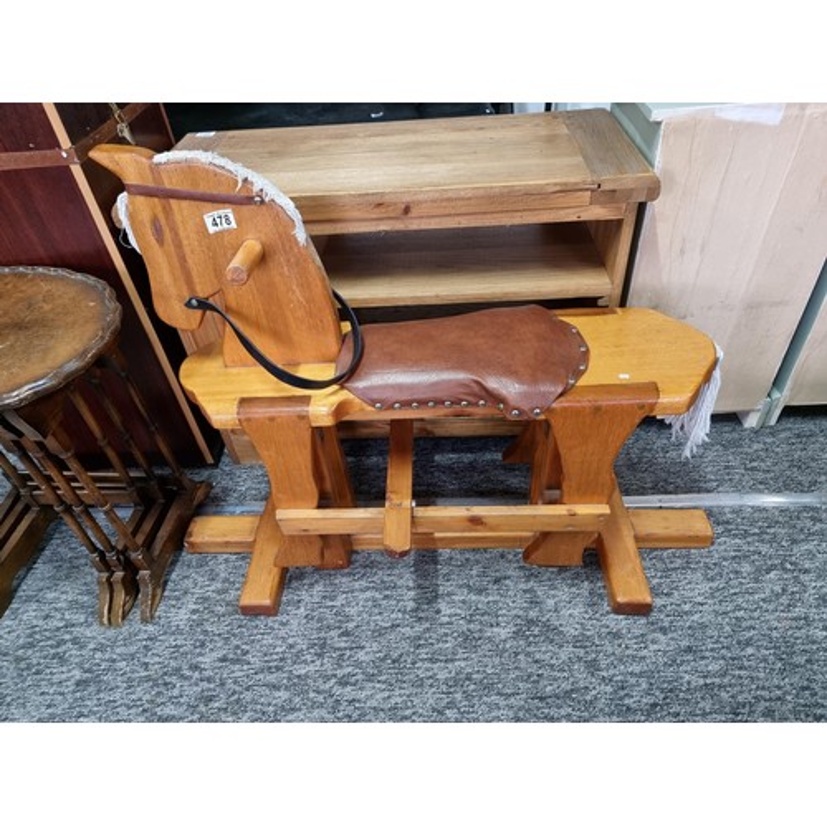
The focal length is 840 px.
- Not the pixel distance, the real one: how far is the point at x=725, y=462 from the wooden stand foot at x=263, y=568? Roughly is fine.
- 98 cm
- How far from the camera would you say the wooden rocking horse at x=399, y=384 is? Roughly is fine.
- 133 cm
- distance from the wooden shelf unit at x=460, y=202 to the wooden rocking horse at x=399, y=384? Roughly is fine.
- 33 cm
